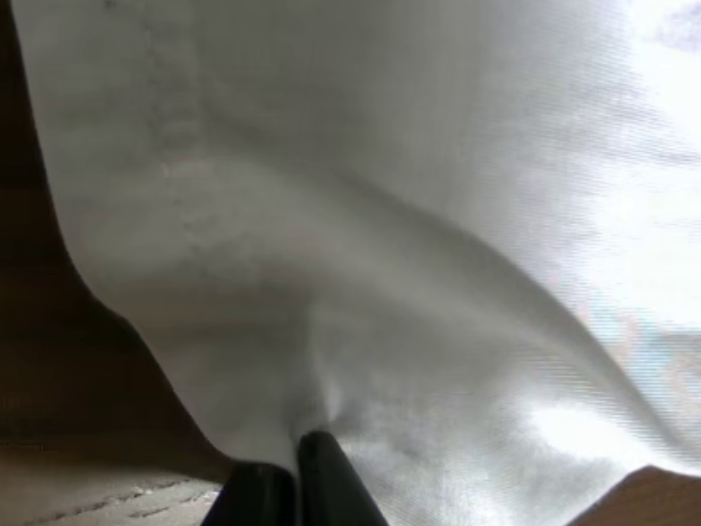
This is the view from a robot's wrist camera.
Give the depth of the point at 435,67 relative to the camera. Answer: 0.077 meters.
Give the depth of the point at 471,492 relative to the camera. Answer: 0.107 meters.
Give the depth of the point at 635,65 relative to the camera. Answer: 0.086 meters.
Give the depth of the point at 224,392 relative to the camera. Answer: 0.084 meters.
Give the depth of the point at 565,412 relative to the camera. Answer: 0.107 meters.
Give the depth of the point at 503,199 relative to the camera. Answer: 0.088 meters.
